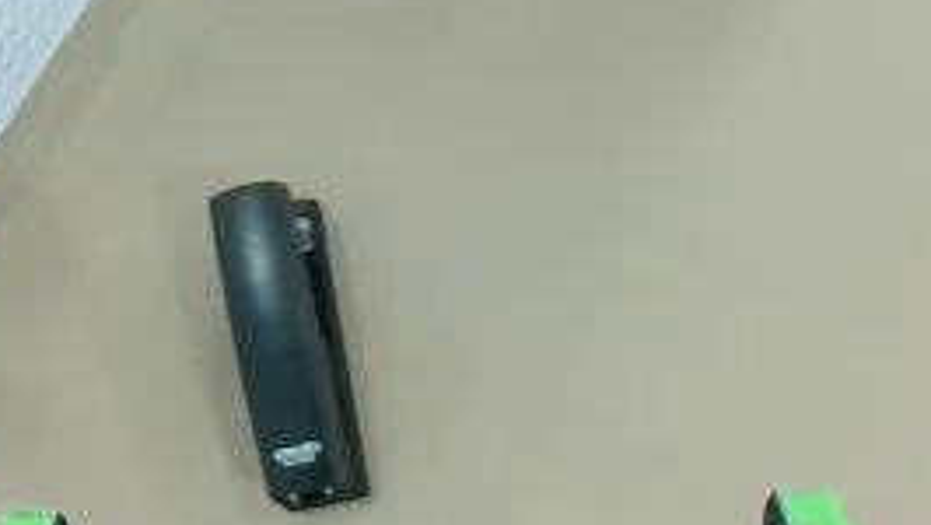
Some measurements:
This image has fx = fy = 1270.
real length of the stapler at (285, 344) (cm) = 11.5
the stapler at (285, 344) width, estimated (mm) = 39
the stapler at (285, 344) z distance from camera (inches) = 17.3
